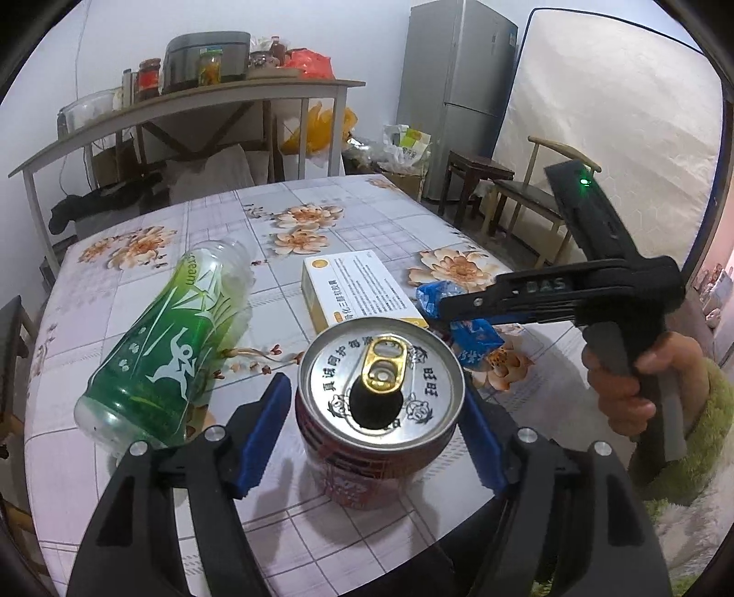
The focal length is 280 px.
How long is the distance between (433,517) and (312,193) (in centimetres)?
51.8

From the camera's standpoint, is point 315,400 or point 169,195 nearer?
point 315,400

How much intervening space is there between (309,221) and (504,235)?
162.8 centimetres

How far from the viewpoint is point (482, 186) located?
1360 mm

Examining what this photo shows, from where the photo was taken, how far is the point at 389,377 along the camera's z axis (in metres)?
0.10

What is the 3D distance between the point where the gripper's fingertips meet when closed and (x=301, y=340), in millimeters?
109

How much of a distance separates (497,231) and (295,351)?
1815mm

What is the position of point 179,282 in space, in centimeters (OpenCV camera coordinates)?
(-12.7, -1.8, 16.2)

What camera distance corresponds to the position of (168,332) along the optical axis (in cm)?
13.6

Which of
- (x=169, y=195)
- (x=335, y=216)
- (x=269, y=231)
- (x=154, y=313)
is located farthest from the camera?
(x=169, y=195)

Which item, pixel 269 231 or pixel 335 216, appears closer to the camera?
pixel 269 231

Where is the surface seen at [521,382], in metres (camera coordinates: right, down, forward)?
(0.133, 0.063, 0.212)

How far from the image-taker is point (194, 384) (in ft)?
0.48

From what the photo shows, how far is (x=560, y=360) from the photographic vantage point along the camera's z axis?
23.4cm

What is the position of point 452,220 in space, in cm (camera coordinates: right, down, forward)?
(54.8, -56.6, 168.1)

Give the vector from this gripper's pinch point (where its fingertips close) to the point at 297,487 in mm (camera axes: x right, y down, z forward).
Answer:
(-40, 69, 8)

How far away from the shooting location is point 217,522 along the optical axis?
0.140 feet

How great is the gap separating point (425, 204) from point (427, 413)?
193.7 cm

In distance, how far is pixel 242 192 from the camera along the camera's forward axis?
486mm

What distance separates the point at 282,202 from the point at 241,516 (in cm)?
45.8

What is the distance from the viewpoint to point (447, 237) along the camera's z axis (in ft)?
1.30

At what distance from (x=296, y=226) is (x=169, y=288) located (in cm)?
25.1

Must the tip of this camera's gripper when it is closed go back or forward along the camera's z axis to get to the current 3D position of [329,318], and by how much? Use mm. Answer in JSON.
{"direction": "forward", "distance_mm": 72}

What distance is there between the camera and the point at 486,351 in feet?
0.69

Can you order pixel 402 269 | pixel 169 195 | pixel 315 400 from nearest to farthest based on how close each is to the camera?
pixel 315 400 → pixel 402 269 → pixel 169 195

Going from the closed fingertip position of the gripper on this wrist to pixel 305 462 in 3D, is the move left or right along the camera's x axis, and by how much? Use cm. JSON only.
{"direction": "left", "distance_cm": 3.7}

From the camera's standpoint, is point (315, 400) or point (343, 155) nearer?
point (315, 400)
